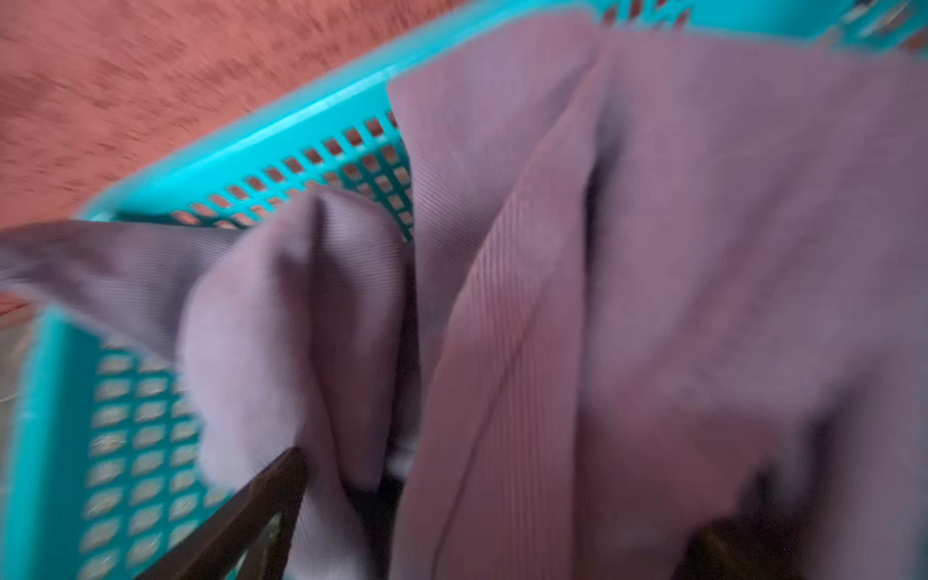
### If someone blew on the cloth near (672,202) from the side facing away from the middle of the photo, which way would it drift in the image, right or left?
left

### Does the right side of the frame lie nearer to the teal basket near (108,492) than the left side does?
no

